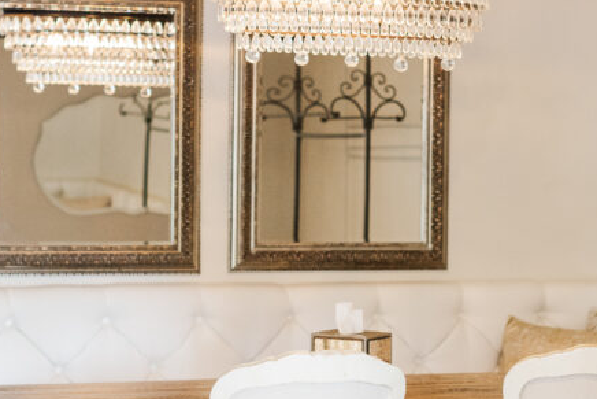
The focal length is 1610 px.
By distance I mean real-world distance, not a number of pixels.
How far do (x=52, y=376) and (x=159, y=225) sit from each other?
0.61 metres

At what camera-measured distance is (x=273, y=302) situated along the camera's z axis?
512cm

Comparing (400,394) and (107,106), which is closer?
(400,394)

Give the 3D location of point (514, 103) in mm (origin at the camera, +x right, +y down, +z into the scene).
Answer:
(750, -333, 5614)

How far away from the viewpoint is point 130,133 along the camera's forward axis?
5124mm

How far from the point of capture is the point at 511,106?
5610mm

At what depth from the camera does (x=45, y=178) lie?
5.05m

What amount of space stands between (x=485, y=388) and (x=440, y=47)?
92 centimetres

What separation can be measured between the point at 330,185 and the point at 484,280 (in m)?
0.64

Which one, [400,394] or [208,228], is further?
[208,228]

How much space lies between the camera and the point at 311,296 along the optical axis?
5.19 m

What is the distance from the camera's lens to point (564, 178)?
5.69 meters

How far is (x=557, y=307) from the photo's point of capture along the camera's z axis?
543 centimetres

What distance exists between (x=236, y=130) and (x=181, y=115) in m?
0.19

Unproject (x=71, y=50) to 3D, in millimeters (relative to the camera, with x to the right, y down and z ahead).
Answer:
(-711, -468, 5071)

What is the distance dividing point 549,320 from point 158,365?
1.34 metres

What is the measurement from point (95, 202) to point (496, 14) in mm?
1546

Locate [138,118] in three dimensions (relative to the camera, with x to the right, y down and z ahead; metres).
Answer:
(-0.51, -0.26, 5.14)

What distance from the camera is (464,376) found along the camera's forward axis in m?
4.43

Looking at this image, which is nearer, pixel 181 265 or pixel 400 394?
pixel 400 394

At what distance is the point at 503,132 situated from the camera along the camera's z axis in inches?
220
